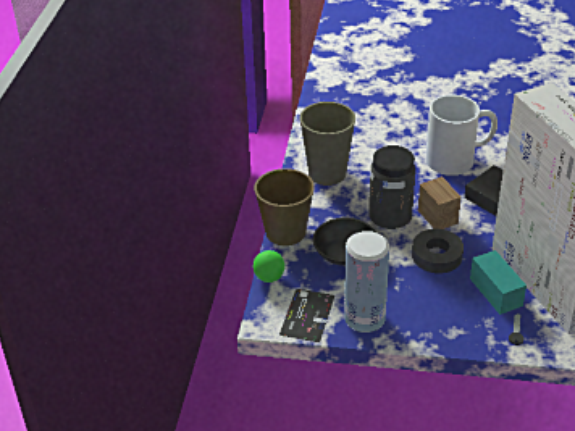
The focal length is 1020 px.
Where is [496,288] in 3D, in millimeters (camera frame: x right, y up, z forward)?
(272, -95, 1309)

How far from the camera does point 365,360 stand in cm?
129.4

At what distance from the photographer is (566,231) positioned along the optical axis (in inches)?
48.30

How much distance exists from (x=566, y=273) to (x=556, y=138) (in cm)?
18.1

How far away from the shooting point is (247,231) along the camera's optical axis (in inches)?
111.82

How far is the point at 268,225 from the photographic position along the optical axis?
1.411 metres

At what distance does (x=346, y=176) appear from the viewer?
5.074 feet

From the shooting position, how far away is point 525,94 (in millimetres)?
1242

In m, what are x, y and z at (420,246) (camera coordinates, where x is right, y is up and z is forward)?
(0.184, -0.042, 1.398)

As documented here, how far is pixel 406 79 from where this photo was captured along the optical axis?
68.67 inches

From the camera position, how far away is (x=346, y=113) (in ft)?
4.946

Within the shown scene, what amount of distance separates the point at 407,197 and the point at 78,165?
497 mm

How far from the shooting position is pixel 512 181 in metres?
1.310

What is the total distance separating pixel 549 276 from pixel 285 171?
39.3 centimetres

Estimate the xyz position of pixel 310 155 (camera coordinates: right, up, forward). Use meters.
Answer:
(0.035, 0.088, 1.500)
